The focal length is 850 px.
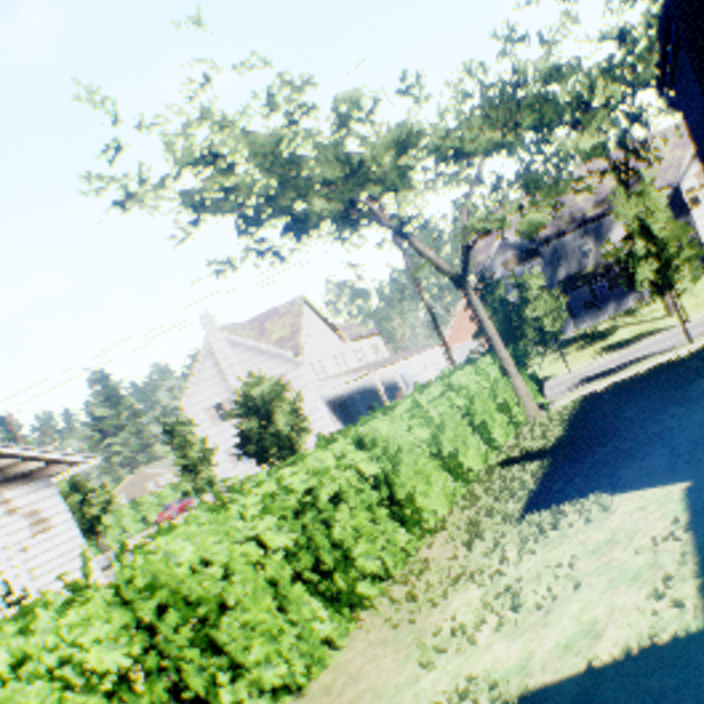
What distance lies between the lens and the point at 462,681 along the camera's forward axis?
7.95 metres

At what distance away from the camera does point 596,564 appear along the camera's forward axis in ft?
30.7

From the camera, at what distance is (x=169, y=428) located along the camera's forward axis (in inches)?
2136

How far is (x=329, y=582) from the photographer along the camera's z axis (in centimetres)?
1164

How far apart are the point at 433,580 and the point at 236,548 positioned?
302cm

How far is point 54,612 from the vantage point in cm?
797

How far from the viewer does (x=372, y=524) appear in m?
13.9

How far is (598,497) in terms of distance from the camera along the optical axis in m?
12.2

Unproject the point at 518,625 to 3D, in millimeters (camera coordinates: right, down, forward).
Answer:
(1767, 2911, 8677)

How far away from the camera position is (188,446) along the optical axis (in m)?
53.0

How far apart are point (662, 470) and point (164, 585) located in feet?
23.0

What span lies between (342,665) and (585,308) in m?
55.1

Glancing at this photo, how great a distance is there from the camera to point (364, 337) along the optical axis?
7950 cm

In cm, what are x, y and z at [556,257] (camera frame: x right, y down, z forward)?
(1532, -693, 6249)

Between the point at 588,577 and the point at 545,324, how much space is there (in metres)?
37.9

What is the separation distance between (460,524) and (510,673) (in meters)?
7.75

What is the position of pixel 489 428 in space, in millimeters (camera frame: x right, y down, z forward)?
(3872, 2152, 23342)

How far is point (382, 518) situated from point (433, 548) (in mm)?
1093
